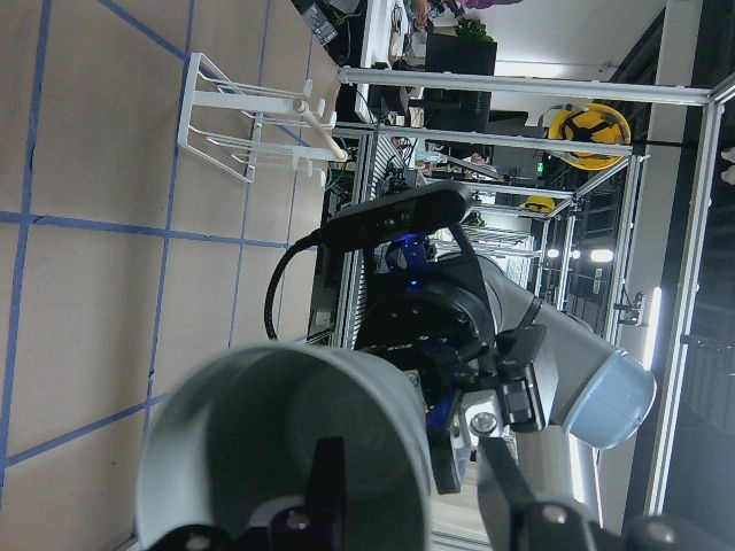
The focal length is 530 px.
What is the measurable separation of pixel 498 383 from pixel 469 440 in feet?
0.080

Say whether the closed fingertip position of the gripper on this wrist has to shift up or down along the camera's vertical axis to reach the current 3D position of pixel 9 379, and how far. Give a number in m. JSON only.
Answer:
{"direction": "down", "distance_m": 0.041}

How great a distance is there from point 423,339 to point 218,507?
0.128 metres

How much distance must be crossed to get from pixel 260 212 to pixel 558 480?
760mm

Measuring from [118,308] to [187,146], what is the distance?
0.244m

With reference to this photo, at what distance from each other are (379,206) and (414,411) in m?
0.141

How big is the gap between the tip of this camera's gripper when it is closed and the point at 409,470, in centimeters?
3.1

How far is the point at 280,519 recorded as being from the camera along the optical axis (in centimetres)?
11.2

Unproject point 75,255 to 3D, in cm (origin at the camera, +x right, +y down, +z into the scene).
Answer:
(-31.7, -2.1, 56.6)

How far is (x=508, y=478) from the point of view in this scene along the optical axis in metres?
0.131

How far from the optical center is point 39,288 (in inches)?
20.67

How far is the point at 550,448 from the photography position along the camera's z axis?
1.317 ft

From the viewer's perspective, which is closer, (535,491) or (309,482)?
(309,482)

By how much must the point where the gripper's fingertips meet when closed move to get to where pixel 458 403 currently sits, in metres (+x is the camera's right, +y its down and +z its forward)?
(0.019, -0.012, 0.031)

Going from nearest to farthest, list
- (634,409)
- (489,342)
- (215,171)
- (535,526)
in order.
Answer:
(535,526), (489,342), (634,409), (215,171)

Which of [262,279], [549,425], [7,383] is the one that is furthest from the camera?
[262,279]

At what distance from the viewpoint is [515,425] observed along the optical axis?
19.4 centimetres

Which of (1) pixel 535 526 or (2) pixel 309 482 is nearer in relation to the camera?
(1) pixel 535 526

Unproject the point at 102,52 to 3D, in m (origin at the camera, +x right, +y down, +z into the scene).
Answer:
(-0.288, -0.238, 0.565)

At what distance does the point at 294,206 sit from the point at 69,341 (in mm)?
671

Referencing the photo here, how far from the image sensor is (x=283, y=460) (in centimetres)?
19.7

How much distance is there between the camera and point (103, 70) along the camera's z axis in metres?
0.571

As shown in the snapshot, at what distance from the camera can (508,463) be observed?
0.138 meters

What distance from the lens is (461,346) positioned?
0.248 metres

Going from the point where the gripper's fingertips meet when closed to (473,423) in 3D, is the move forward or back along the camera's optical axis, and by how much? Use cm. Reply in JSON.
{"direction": "forward", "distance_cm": 2.6}

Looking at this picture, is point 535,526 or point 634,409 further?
point 634,409

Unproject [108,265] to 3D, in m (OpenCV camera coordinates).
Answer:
(-0.308, -0.010, 0.620)
